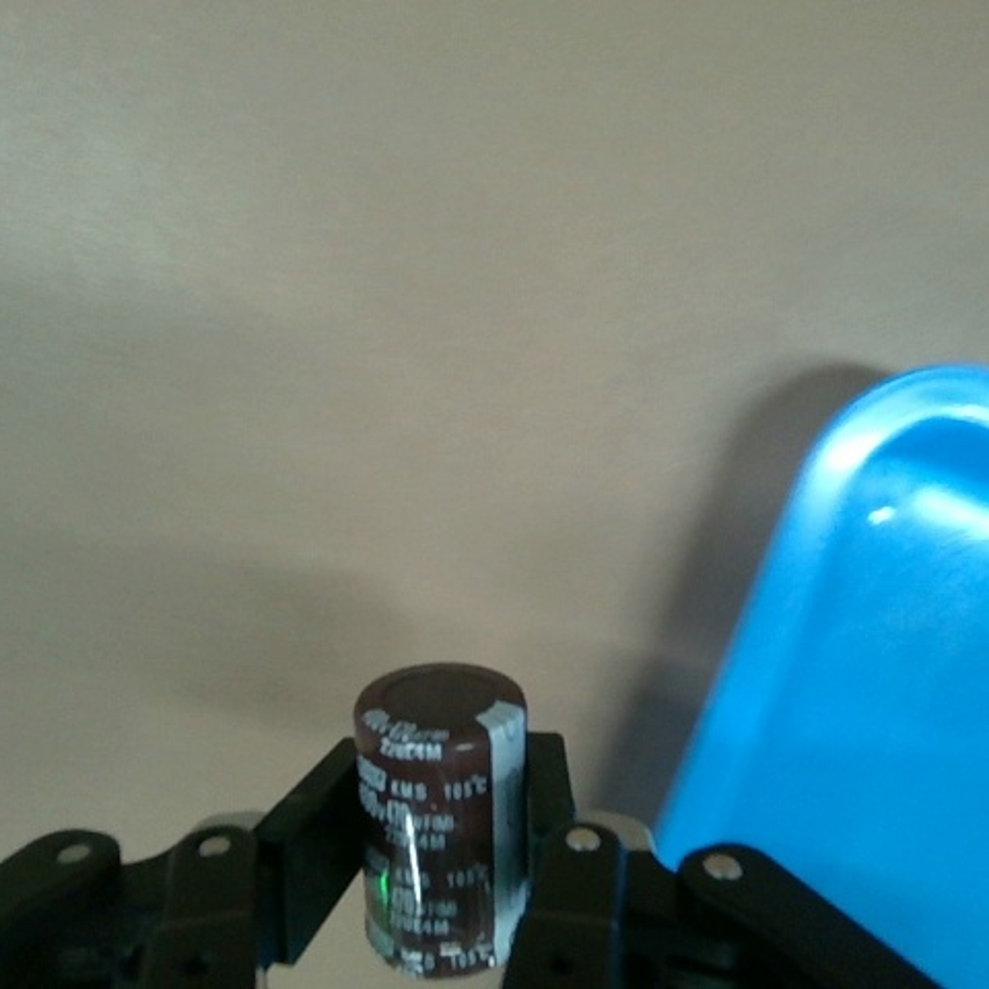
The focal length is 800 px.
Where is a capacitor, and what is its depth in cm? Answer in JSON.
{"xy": [439, 829], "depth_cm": 12.3}
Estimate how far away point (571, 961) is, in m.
0.086
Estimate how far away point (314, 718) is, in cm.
23.1
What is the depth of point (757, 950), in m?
0.095
